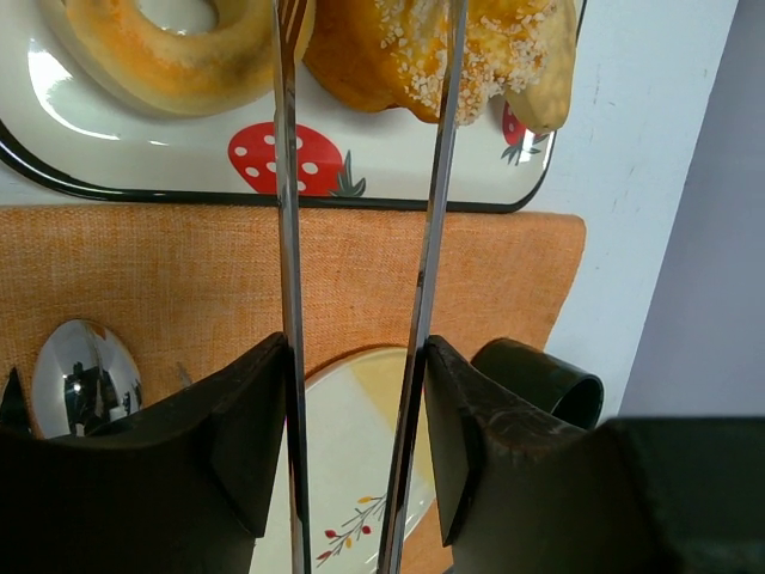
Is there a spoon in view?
Yes, at the lower left.

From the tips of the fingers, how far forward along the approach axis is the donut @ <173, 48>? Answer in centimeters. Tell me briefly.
Close to 8.6 cm.

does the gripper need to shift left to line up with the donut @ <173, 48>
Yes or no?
yes

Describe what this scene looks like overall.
A gripper with two long metal fingers reaches over a table setting seen from above. A white tray with a dark rim holds bread-like items, one ring-shaped and one topped with pale crumbs. Below it, an orange cloth lies under a spoon and a round plate, with a dark cup near the cloth's right edge.

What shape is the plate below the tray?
Round

